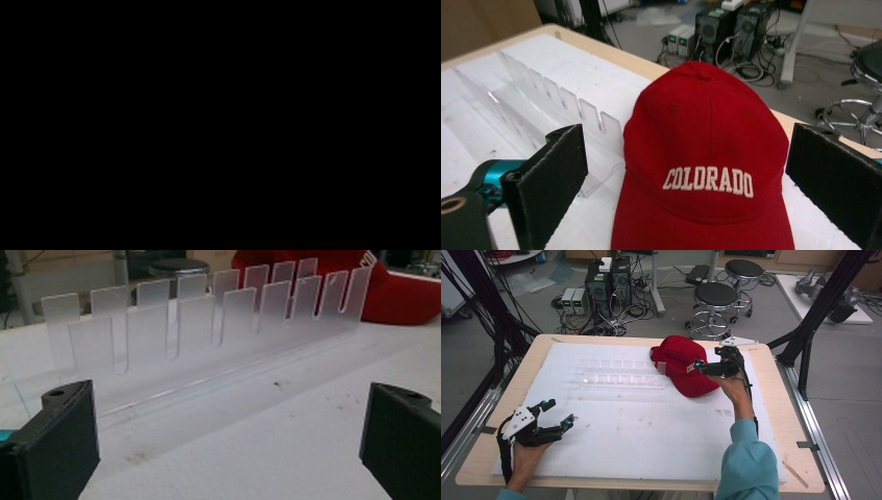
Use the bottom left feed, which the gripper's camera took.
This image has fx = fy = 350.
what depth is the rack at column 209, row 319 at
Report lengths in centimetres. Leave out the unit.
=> 25.5
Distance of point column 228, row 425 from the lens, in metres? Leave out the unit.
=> 0.228
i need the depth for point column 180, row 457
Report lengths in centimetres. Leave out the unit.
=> 19.9
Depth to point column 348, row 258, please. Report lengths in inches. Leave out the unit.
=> 17.2
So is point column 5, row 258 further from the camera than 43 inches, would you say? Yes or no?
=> Yes
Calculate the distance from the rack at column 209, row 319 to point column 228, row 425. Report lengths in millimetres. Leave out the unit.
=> 79
